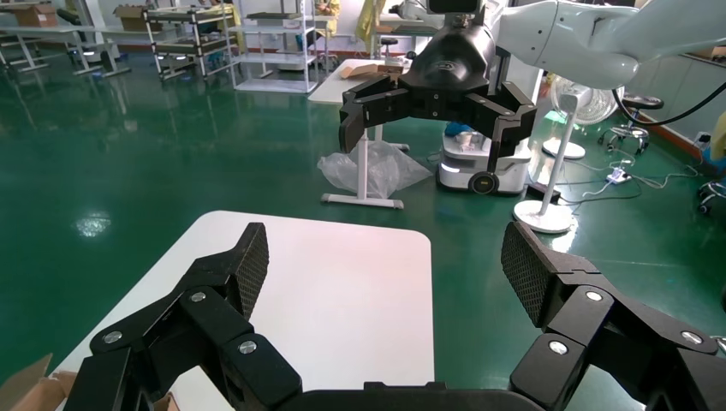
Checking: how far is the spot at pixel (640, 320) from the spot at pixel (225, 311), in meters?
around 0.109 m

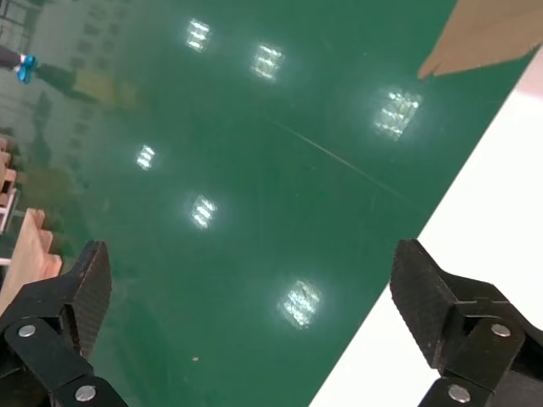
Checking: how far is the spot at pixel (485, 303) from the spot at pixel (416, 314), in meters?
around 0.025 m

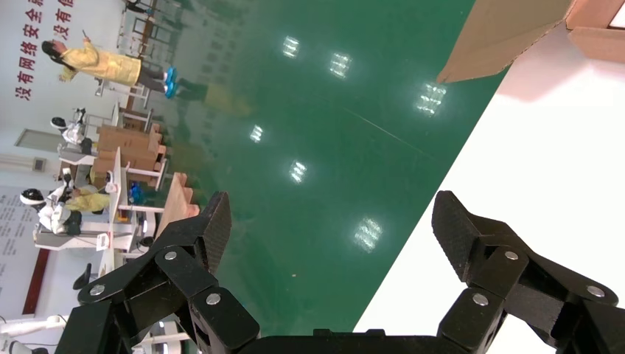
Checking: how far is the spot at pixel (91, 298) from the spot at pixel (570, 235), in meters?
around 0.322 m

